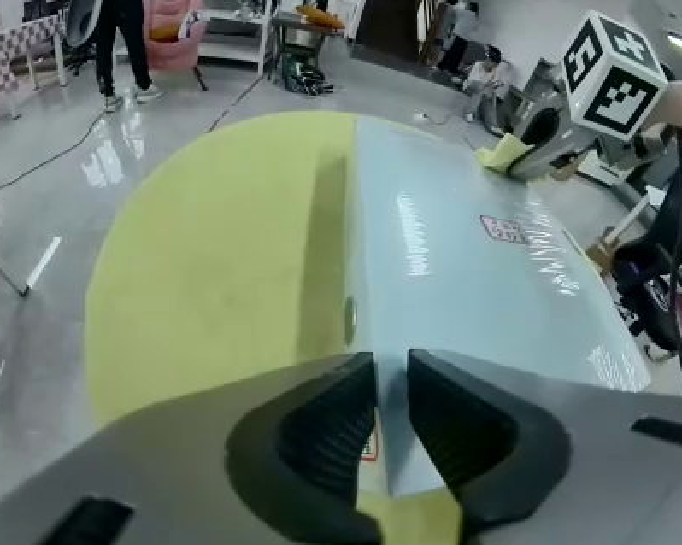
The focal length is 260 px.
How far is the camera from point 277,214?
228 millimetres

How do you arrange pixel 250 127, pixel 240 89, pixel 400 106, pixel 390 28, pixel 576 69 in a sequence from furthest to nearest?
pixel 390 28 → pixel 400 106 → pixel 240 89 → pixel 250 127 → pixel 576 69

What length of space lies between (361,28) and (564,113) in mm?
5413

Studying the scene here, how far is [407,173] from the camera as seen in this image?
0.666 ft

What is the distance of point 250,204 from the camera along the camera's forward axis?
0.23 m

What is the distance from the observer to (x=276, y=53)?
2.26 metres

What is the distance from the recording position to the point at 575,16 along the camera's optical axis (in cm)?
148.3

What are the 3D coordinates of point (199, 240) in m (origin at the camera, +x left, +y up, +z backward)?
(0.112, 0.022, -0.194)

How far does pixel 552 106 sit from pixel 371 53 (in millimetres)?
4418

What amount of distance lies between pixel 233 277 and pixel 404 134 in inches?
9.29

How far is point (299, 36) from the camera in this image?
2.32m

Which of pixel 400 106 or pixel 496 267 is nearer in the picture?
pixel 496 267

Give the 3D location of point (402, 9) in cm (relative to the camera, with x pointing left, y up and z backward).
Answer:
(-108.4, 557.1, -366.4)

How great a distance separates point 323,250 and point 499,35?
558.3 cm

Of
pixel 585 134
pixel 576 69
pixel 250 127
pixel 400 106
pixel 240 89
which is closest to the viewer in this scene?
pixel 576 69

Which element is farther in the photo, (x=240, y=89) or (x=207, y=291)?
(x=240, y=89)

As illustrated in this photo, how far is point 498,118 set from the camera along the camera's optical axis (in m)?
2.83

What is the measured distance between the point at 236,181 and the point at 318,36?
312.1 centimetres

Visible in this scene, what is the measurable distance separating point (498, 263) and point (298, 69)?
107.54 inches

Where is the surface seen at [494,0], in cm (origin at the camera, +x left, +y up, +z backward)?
(-269.8, 505.2, -262.4)

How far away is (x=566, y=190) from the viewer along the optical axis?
2286mm

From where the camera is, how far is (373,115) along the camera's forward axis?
7.217 ft

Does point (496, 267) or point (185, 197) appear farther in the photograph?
point (185, 197)
